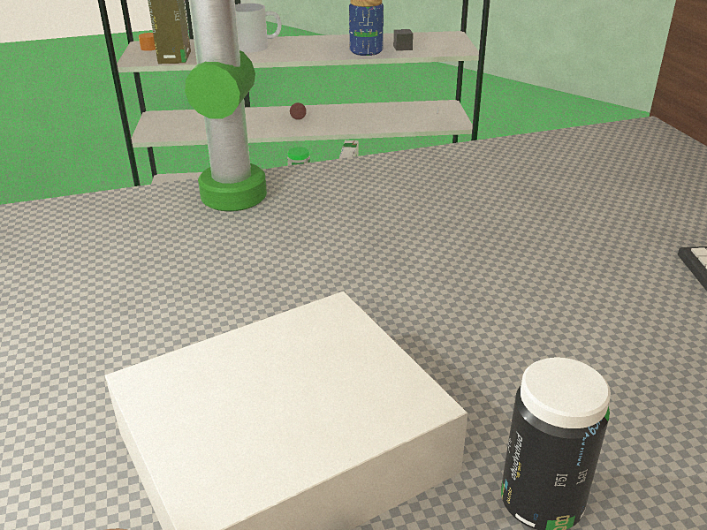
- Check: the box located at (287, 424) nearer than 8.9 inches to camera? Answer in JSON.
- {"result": false}
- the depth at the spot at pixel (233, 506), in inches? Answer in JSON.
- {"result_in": 19.3}
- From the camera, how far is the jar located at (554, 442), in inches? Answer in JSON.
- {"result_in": 19.5}
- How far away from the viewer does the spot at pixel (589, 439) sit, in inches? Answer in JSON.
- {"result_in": 19.4}
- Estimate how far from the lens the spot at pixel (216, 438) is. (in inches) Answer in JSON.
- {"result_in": 21.3}
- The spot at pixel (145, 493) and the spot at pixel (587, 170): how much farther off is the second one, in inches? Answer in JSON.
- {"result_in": 19.3}
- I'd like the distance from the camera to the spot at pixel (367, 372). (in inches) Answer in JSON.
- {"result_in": 23.7}
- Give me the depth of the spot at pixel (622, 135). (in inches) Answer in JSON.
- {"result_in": 46.7}
